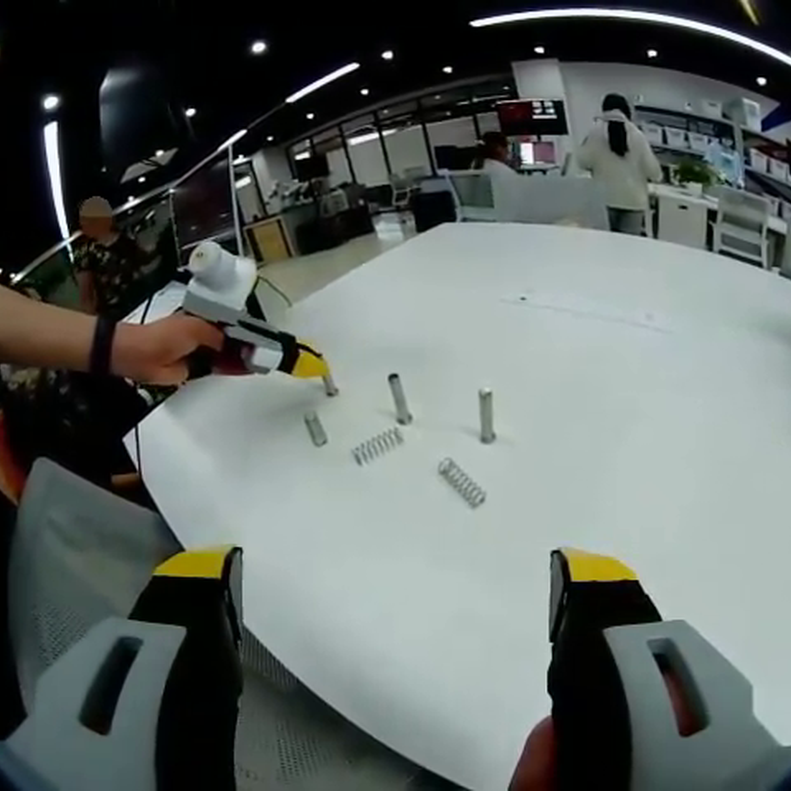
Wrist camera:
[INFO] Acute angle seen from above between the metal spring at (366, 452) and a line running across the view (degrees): 27
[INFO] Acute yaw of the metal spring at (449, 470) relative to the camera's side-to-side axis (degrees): 60
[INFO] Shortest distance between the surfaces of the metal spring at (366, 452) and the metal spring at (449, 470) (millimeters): 58
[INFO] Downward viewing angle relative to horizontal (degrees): 36
